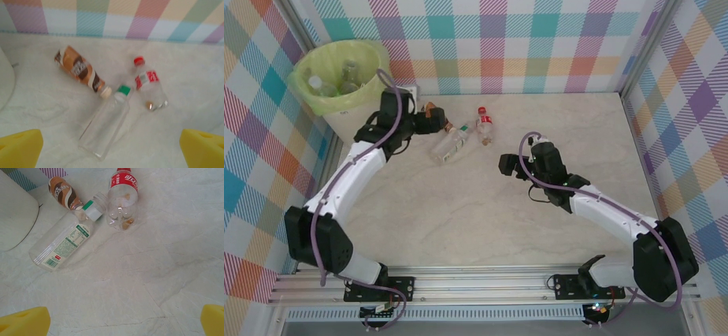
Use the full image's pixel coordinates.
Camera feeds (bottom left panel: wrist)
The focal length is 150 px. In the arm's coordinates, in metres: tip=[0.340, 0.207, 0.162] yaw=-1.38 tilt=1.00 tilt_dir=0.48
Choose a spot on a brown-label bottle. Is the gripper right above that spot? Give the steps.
Brown-label bottle: at (64, 193)
Spot straight below the gripper: (168, 325)
Error right in the picture ≈ -0.201 m
Error up in the picture ≈ 0.306 m
Picture right, in the arm's axes = (cos(yaw), sin(yaw)) = (cos(-1.38), sin(-1.38)) = (0.190, -0.982)
Picture up, in the arm's axes = (-sin(yaw), cos(yaw)) = (0.982, 0.190)
Move = error right × picture right + error up × picture up = -0.201 × (0.190, -0.982) + 0.306 × (0.982, 0.190) = (0.262, 0.256) m
New position = tip + move = (0.340, 0.207) + (0.262, 0.256) = (0.602, 0.463) m
Length of the move = √(0.262² + 0.256²) = 0.366 m
Lined up (within 0.02 m)? 0.366 ≥ 0.02, so no
